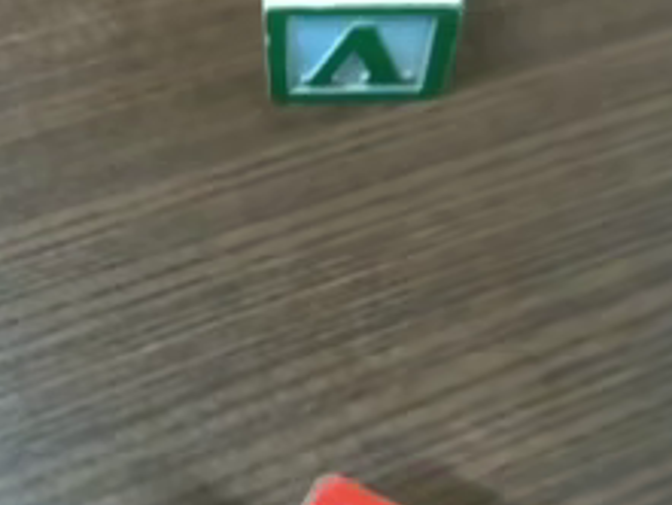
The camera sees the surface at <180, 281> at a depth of 162 millimetres.
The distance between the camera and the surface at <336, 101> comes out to 173 millimetres.
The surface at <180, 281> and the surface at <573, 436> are 67 millimetres apart.
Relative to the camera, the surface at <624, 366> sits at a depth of 158 millimetres.
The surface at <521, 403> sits 156 millimetres from the camera.
